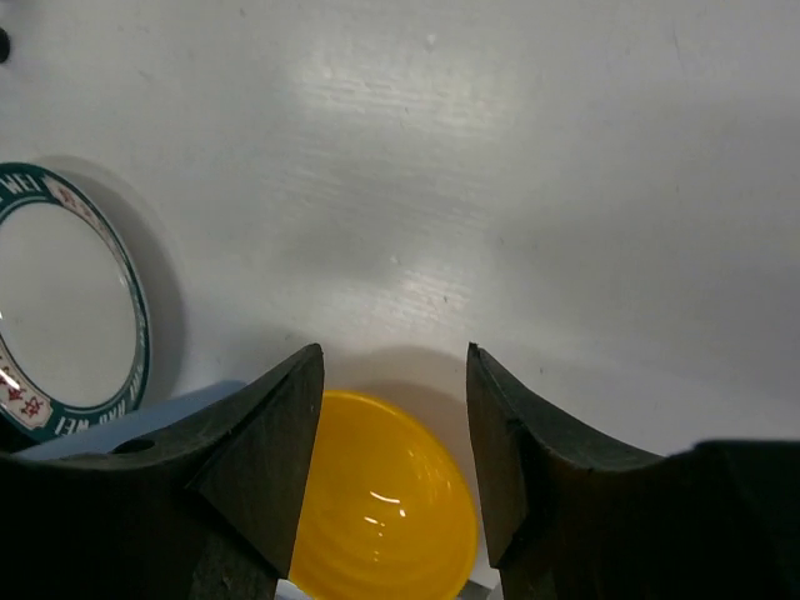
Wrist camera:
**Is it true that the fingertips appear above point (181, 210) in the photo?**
no

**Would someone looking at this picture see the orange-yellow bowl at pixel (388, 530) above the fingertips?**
no

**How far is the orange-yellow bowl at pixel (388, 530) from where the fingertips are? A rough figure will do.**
approx 164 millimeters

